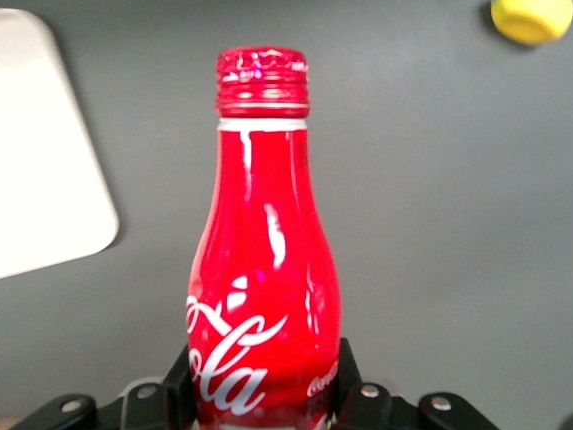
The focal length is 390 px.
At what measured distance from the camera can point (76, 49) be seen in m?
0.425

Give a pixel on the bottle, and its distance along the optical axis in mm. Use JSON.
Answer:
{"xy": [263, 285], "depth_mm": 100}

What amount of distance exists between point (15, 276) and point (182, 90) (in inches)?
12.01

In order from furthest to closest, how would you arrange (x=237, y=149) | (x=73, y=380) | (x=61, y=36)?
1. (x=73, y=380)
2. (x=61, y=36)
3. (x=237, y=149)

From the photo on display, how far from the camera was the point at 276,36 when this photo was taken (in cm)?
43.5

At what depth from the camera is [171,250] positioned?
47.2cm

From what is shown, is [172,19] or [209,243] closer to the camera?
[209,243]

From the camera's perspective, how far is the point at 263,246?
10.1 cm

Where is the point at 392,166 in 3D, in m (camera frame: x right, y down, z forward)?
(0.129, -0.059, 0.470)

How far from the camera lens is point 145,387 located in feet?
0.353

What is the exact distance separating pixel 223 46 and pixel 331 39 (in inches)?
4.80

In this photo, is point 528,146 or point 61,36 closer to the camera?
point 61,36

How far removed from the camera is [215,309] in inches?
4.04

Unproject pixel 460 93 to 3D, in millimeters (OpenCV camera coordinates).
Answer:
(207, -145, 459)

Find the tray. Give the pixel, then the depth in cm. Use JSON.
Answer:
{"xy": [22, 144], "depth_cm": 43.9}

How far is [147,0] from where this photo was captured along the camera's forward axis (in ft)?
1.380

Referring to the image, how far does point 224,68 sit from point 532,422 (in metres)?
0.684

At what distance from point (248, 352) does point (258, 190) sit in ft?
0.140

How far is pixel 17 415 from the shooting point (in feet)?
1.633
